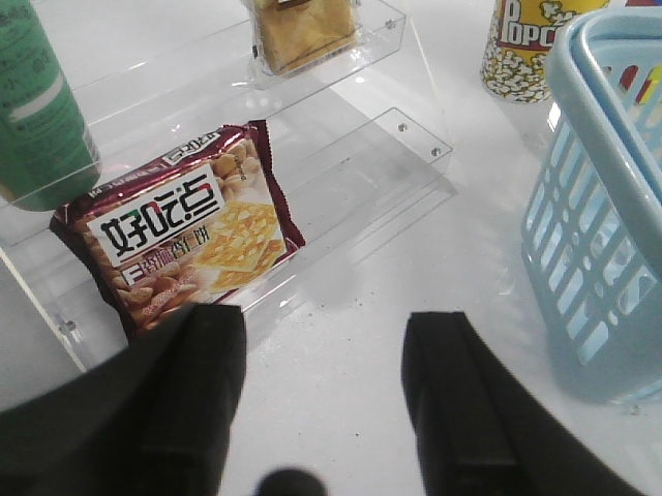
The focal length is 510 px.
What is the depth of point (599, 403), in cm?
35.9
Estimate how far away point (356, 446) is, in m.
0.338
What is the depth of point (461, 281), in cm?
42.0
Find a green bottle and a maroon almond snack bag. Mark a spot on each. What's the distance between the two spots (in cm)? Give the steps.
Green bottle: at (47, 147), depth: about 29.2 cm
Maroon almond snack bag: at (189, 226), depth: about 33.1 cm
Offset in the image plane: about 8.4 cm
Depth offset = 33.1 - 29.2 = 3.9 cm
Total distance = sqrt(offset in the image plane^2 + depth offset^2) = sqrt(8.4^2 + 3.9^2) = 9.3 cm
